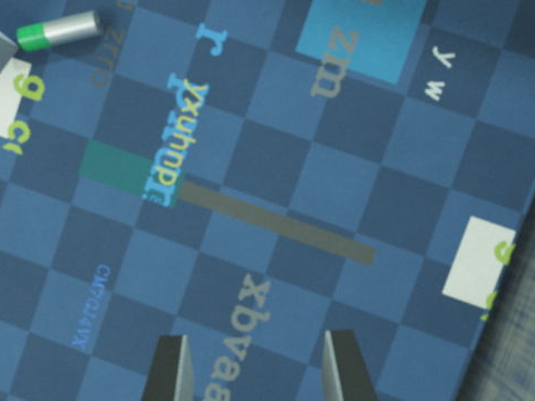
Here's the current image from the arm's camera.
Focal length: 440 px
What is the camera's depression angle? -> 87°
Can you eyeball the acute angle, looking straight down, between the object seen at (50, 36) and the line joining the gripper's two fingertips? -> 10°
